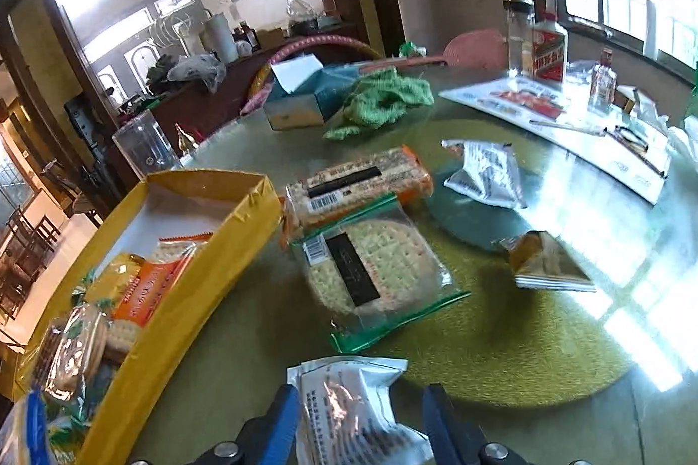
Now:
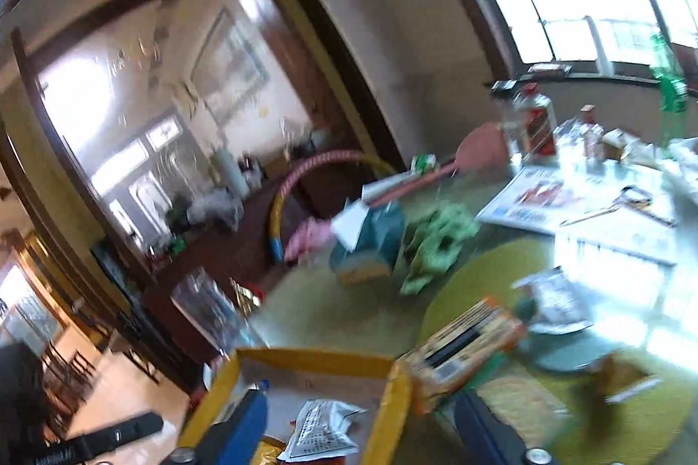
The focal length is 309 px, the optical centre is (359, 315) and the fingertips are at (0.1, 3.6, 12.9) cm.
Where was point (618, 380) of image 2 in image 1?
[538, 263]
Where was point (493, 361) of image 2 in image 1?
[380, 204]
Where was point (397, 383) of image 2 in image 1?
[261, 200]
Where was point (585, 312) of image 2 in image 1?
[518, 194]
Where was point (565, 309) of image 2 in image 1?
[495, 181]
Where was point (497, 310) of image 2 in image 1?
[411, 158]
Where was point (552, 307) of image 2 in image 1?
[479, 173]
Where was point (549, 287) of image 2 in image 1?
[485, 155]
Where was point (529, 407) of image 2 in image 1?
[403, 258]
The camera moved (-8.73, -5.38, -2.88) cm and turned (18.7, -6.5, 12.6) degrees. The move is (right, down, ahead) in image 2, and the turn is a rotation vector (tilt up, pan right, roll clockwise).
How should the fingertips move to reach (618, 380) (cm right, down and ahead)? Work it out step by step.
In image 1: (538, 263)
Lens distortion: too large to triangulate
Depth: about 16.6 cm
Right of the camera: about 19.4 cm
Down from the camera: about 4.9 cm
Offset = (right, down, depth) - fingertips = (19.4, 4.9, 16.6) - (0.1, 3.6, 12.9) = (19.3, 1.3, 3.7) cm
Is that point where the fingertips would close? no
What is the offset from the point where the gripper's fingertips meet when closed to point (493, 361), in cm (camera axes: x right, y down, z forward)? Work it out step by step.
In image 1: (380, 204)
Lens distortion: too large to triangulate
Depth: about 25.1 cm
Right of the camera: about 11.7 cm
Down from the camera: about 4.1 cm
Offset = (right, down, depth) - fingertips = (11.7, 4.1, 25.1) - (0.1, 3.6, 12.9) = (11.6, 0.5, 12.2) cm
Is that point where the fingertips would close? no
